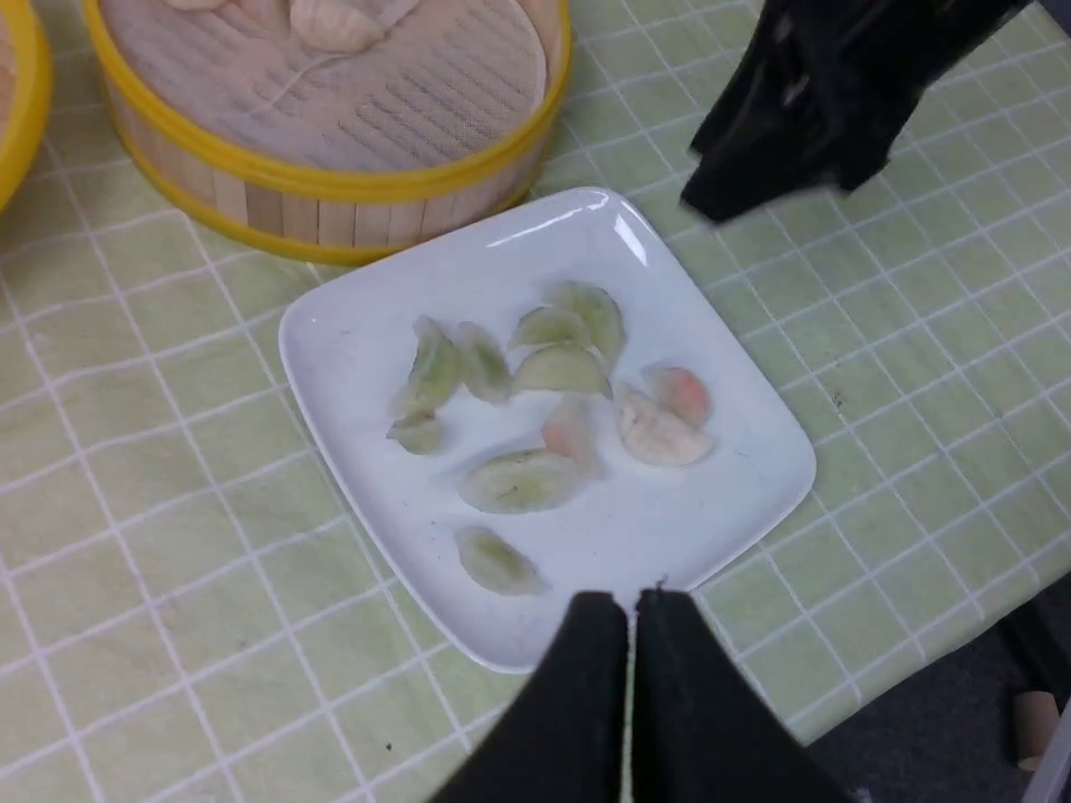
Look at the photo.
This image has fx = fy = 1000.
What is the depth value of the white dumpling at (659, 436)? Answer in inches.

About 21.2 in.

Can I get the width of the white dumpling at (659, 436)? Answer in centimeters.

About 3.1 cm.

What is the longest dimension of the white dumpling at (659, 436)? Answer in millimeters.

About 50 mm.

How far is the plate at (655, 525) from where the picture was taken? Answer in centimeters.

About 53.5 cm.

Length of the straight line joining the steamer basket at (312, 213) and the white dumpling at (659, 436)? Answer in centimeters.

About 21.5 cm.

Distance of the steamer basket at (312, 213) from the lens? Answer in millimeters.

About 520 mm.

